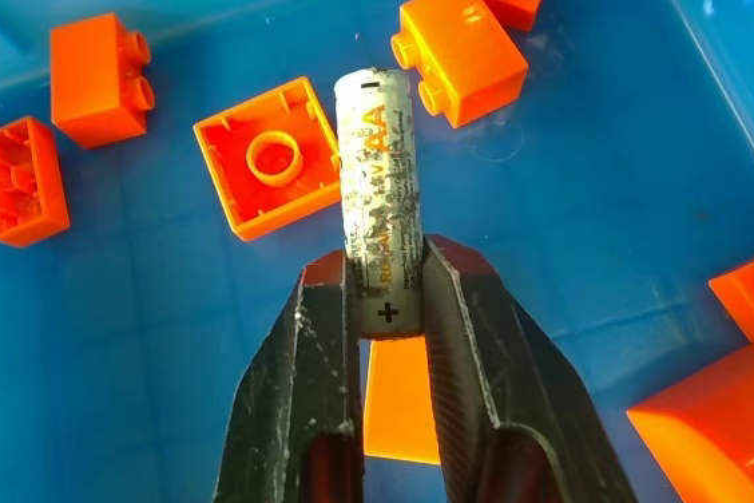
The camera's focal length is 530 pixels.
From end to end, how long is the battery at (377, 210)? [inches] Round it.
It comes to about 2 inches.
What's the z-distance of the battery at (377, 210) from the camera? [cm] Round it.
I'd estimate 9 centimetres.
